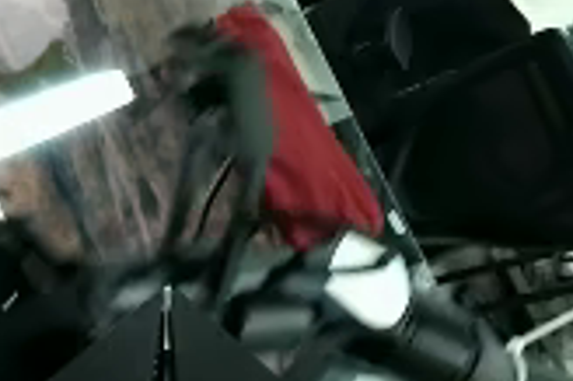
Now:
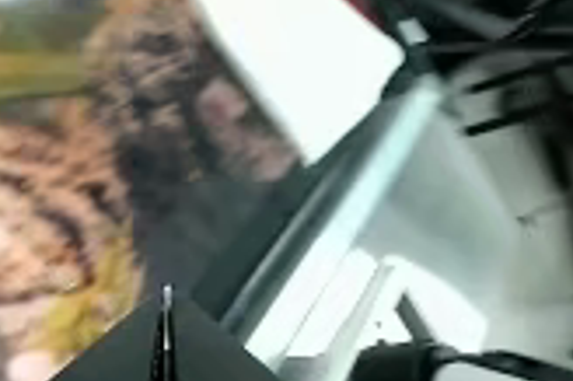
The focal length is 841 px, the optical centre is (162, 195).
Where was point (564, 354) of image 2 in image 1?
out of view
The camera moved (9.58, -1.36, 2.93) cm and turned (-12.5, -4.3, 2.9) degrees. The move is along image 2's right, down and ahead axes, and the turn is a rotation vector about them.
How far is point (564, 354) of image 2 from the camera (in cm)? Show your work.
Match in image 1: out of view, so can't triangulate
Depth by eye ≈ 296.4 cm
